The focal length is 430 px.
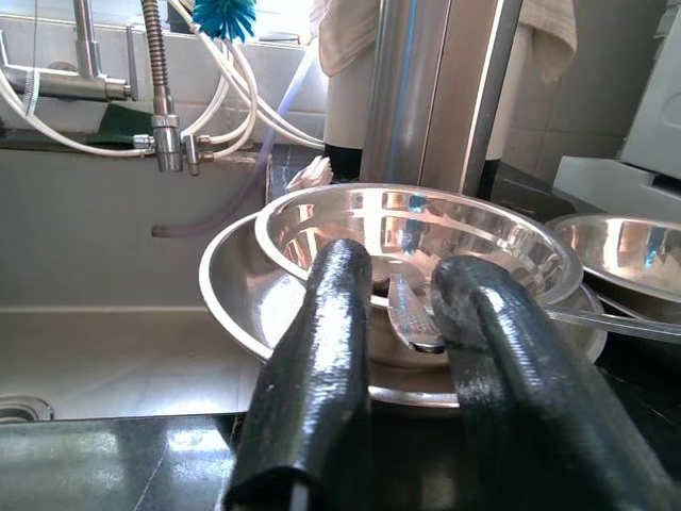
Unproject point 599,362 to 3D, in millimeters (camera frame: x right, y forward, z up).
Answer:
(112, 185, -50)

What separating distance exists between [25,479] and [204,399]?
1.191ft

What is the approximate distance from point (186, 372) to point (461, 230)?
0.396 metres

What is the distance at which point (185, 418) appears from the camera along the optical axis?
142mm

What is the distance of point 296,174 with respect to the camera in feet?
1.415

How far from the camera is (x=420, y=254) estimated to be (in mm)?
223

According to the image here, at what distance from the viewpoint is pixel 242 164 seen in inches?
20.21

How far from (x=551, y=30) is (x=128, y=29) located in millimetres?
449

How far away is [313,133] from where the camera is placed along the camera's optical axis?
0.540 m

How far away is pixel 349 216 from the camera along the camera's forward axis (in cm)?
22.3

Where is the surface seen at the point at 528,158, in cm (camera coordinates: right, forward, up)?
(28.2, 64.6, 13.4)

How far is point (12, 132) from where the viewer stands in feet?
1.593

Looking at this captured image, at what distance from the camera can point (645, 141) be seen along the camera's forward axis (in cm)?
46.6

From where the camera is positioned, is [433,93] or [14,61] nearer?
[433,93]

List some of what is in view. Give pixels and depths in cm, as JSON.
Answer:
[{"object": "stacked steel bowls", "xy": [416, 240], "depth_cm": 22.5}]

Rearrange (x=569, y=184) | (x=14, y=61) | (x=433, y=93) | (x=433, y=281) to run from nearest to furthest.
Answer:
(x=433, y=281)
(x=433, y=93)
(x=14, y=61)
(x=569, y=184)

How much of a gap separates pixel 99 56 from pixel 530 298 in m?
0.549

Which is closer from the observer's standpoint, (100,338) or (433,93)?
(433,93)
